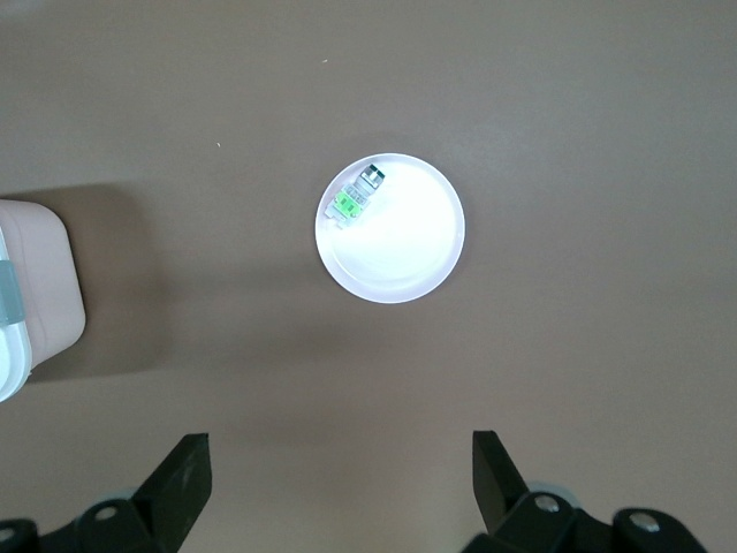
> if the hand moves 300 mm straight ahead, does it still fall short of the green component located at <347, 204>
yes
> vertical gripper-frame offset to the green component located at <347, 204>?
104 mm up
